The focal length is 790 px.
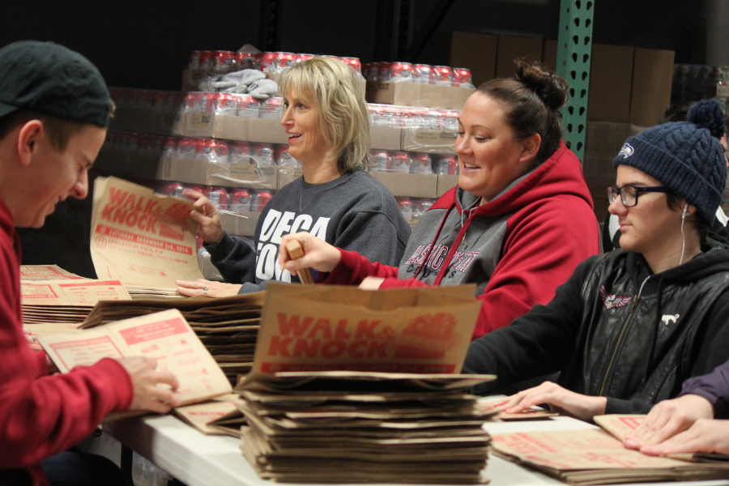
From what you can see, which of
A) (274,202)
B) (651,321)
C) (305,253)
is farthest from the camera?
(274,202)

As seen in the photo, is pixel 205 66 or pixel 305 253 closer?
pixel 305 253

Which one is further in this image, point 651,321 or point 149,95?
point 149,95

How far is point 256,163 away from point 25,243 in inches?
93.2

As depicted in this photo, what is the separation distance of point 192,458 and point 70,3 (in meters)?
5.23

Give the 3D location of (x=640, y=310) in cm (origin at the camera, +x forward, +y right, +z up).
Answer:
(177, 62, -15)

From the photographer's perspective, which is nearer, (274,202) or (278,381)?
(278,381)

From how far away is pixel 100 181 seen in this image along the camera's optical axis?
7.27 feet

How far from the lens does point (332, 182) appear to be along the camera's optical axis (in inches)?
110

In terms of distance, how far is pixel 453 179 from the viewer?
3.77 meters

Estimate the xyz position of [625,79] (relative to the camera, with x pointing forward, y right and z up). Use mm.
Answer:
(4754, 1580, 987)

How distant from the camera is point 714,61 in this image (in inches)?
242

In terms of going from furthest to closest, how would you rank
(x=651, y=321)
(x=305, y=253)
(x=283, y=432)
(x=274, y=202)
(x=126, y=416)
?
(x=274, y=202) > (x=305, y=253) > (x=651, y=321) > (x=126, y=416) > (x=283, y=432)

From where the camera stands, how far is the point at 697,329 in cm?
165

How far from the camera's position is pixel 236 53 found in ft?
12.8

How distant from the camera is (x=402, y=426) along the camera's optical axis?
1.10m

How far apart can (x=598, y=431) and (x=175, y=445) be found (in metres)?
0.76

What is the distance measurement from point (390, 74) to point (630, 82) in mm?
1728

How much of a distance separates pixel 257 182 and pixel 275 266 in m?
0.97

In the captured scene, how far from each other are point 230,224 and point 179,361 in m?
2.16

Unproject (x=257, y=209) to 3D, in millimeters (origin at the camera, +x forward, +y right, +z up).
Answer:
(3611, -493, 154)

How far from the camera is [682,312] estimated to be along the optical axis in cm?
168

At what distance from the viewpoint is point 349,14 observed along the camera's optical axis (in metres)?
6.21
